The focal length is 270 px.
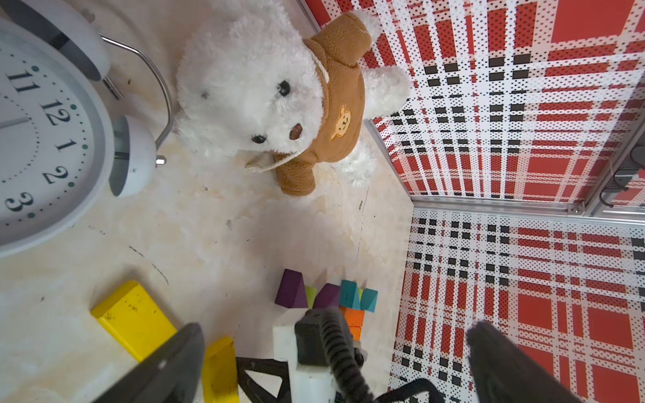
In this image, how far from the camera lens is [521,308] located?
70.5cm

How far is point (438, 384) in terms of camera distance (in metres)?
0.740

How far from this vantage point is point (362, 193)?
1.826 ft

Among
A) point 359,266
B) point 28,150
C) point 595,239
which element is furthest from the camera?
point 595,239

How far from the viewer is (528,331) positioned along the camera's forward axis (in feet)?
2.238

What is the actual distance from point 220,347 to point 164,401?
0.224m

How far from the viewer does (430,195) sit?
34.81 inches

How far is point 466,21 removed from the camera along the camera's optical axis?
0.363m

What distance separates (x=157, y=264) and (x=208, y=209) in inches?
2.34

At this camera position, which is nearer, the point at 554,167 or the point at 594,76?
the point at 594,76

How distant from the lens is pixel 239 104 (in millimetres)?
203

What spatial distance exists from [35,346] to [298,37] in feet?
0.884

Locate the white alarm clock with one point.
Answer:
(5, 132)

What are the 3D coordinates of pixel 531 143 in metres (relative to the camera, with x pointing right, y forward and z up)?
(0.437, 0.543, 0.115)

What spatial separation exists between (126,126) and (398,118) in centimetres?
54.6

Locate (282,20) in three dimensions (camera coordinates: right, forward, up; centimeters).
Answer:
(-3.1, 21.4, 13.7)

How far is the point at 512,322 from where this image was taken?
703 mm

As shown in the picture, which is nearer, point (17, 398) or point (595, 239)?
point (17, 398)
